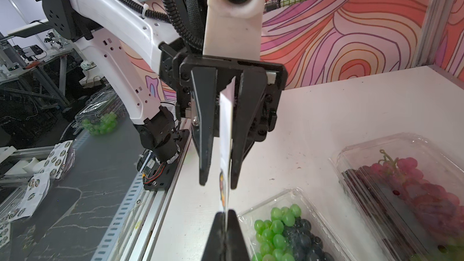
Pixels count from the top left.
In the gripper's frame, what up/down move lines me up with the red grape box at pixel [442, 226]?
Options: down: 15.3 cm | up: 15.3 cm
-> down: 15.3 cm
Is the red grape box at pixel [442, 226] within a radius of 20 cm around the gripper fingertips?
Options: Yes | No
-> No
